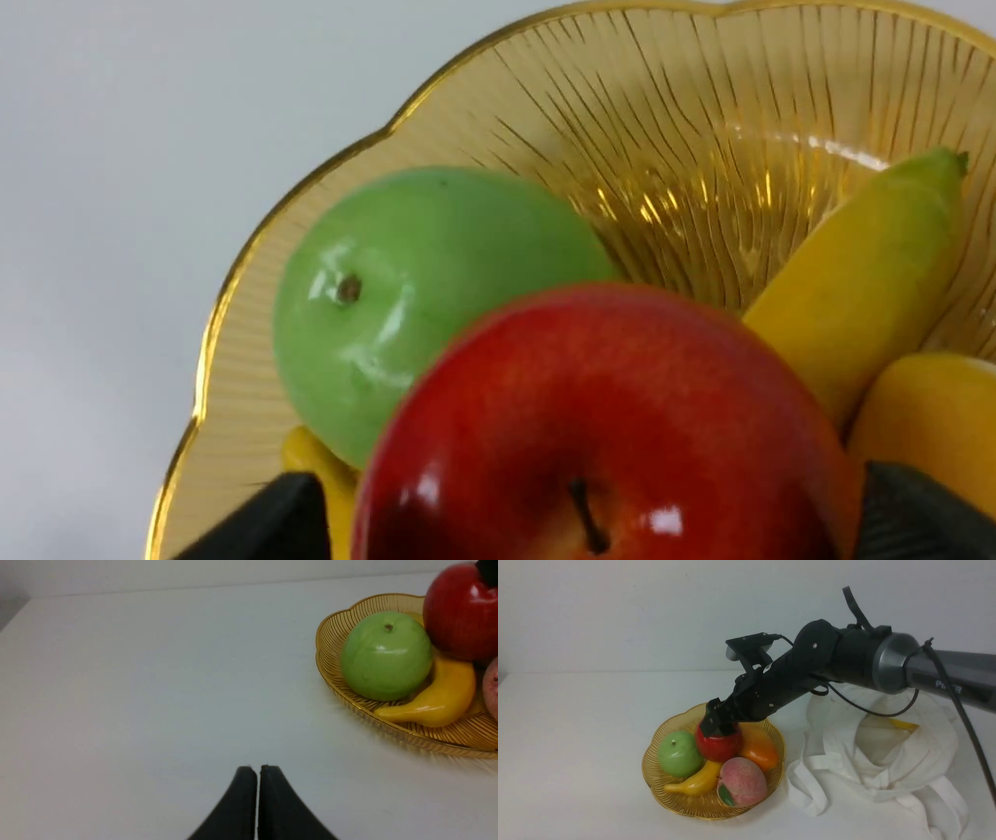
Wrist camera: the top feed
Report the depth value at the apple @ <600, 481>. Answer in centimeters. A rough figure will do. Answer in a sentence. The camera sees the apple @ <600, 481> at a depth of 11 cm.
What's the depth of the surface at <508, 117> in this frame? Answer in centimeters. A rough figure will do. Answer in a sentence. Measured from the camera, the surface at <508, 117> is 25 cm away.
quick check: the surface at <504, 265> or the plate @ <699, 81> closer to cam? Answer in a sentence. When the surface at <504, 265> and the plate @ <699, 81> are compared by distance to the camera, the closer is the surface at <504, 265>.
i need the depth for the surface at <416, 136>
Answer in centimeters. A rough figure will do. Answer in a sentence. The surface at <416, 136> is at a depth of 25 cm.
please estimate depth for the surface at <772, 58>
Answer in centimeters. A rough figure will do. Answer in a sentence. The depth of the surface at <772, 58> is 23 cm.
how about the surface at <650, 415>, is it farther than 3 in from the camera Yes
